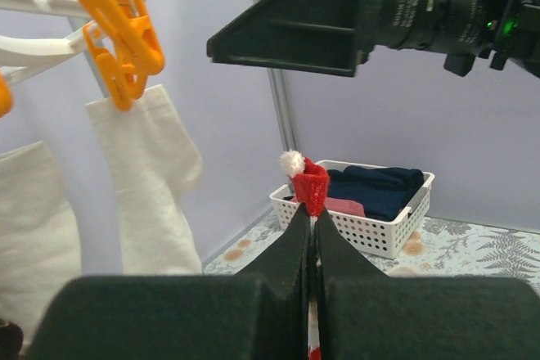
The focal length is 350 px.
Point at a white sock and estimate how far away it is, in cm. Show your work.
Location: (150, 151)
Endpoints: (116, 193), (200, 174)
Apparent size = √((200 − 116)² + (193 − 174)²) = 86 px
True size ≈ 8.8 cm
Depth = focal length × true size / apparent size = 350 × 8.8 / 86 = 35.8 cm
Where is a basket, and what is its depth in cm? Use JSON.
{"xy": [377, 237], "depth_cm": 62.5}
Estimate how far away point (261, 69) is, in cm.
85.0
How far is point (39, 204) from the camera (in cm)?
35.9
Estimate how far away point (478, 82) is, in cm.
66.8
